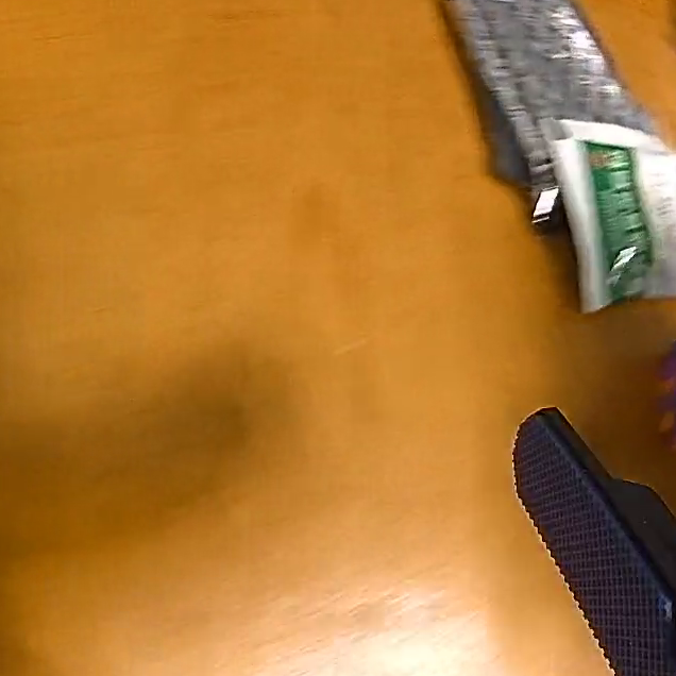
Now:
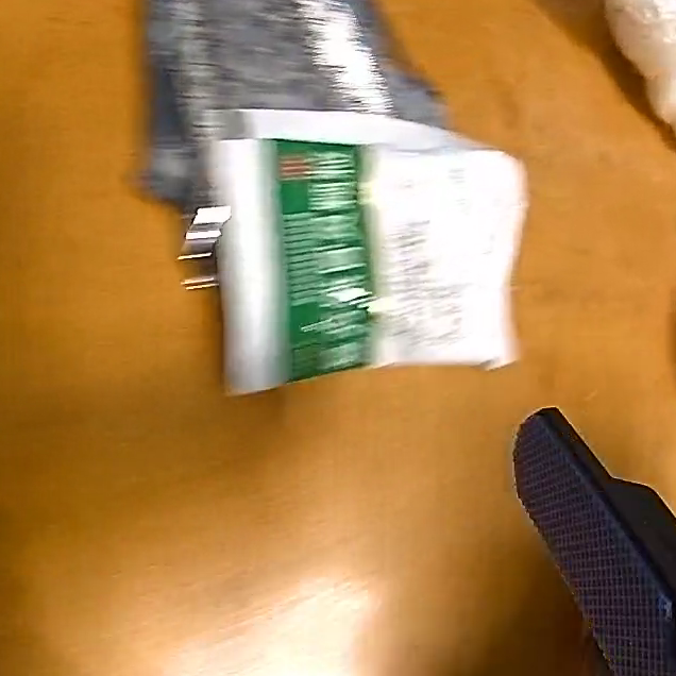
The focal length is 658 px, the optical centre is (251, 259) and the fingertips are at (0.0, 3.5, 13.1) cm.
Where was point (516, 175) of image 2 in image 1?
out of view
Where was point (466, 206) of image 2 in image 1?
out of view
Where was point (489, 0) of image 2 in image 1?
[649, 49]
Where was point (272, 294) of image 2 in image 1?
[599, 244]
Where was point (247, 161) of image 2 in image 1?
[572, 155]
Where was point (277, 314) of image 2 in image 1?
[603, 257]
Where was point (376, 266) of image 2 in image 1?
[650, 226]
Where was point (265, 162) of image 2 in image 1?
[582, 156]
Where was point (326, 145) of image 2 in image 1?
[612, 146]
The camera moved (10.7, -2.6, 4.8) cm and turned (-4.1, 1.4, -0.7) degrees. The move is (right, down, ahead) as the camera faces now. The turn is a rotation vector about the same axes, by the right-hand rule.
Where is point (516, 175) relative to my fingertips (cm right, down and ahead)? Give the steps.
In image 1: out of view, so can't triangulate
Depth ≈ 18.2 cm
Right of the camera ≈ 7.8 cm
Down from the camera ≈ -2.5 cm
Offset = (right, down, depth) - fingertips = (7.8, -2.5, 18.2) - (0.0, 3.5, 13.1) = (7.8, -6.0, 5.1) cm
Between the fingers? no
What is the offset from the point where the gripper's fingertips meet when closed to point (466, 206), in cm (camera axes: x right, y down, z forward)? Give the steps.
In image 1: out of view, so can't triangulate
Depth ≈ 17.5 cm
Right of the camera ≈ 5.9 cm
Down from the camera ≈ -1.4 cm
Offset = (right, down, depth) - fingertips = (5.9, -1.4, 17.5) - (0.0, 3.5, 13.1) = (5.9, -4.9, 4.4) cm
Between the fingers? no
